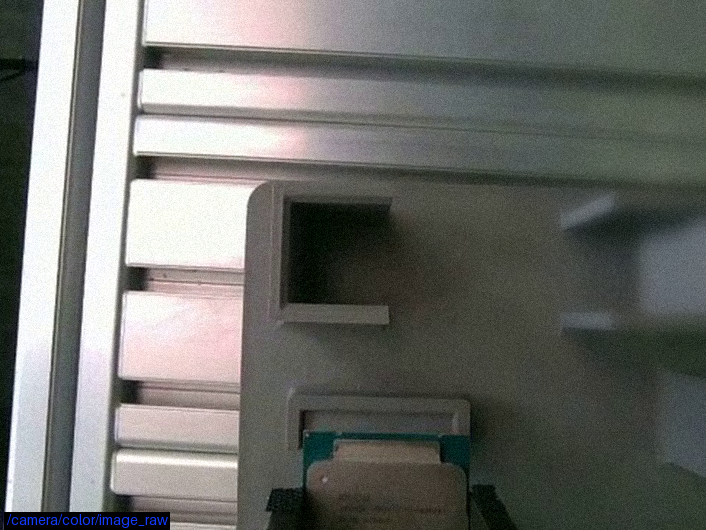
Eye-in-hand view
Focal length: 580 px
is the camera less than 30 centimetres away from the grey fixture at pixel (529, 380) yes
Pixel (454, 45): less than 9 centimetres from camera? no
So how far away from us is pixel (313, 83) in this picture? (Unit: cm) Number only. 21
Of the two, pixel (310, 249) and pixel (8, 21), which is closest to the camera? pixel (310, 249)
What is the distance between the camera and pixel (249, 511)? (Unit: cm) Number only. 19
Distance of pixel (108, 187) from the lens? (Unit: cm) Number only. 21
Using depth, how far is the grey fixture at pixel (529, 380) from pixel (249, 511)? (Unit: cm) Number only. 10
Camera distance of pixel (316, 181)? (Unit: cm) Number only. 21
